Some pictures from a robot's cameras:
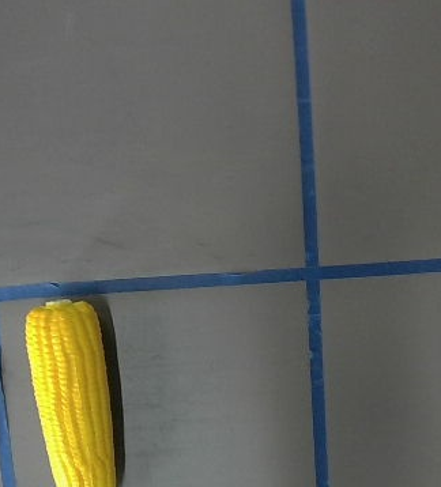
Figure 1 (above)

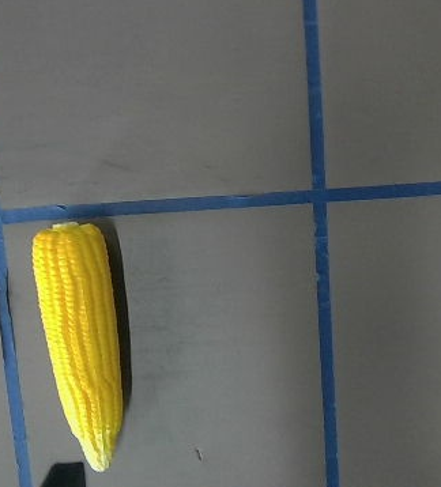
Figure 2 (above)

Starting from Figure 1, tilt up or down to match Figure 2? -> down
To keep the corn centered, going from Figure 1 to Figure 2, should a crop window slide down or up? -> up
